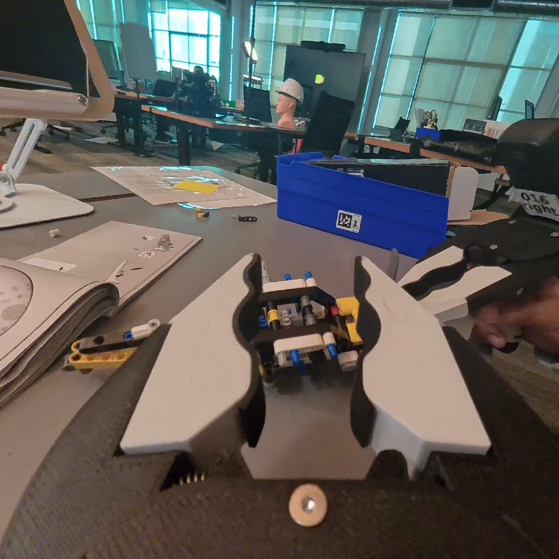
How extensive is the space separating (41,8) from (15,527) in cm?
54.0

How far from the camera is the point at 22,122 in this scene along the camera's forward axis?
437.6cm

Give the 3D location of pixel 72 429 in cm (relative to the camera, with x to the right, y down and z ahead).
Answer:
(-4.2, 3.1, 6.9)

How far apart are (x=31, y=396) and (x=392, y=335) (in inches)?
8.79

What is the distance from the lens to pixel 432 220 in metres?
0.45

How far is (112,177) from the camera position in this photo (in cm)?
66.2

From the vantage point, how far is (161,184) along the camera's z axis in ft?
2.22

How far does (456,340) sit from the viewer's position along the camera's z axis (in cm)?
8.2

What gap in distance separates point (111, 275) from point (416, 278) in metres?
0.29

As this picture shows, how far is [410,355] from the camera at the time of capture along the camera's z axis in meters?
0.08

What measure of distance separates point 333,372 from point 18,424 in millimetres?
195

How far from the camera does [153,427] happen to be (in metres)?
0.07

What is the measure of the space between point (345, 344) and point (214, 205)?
436 millimetres

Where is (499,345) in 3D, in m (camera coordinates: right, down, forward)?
(0.198, 0.060, 0.259)

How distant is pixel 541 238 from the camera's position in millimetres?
226

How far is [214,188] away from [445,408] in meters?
0.69

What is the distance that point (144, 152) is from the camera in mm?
4460

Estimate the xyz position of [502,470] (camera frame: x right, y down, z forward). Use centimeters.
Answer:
(4.2, 3.5, 5.3)
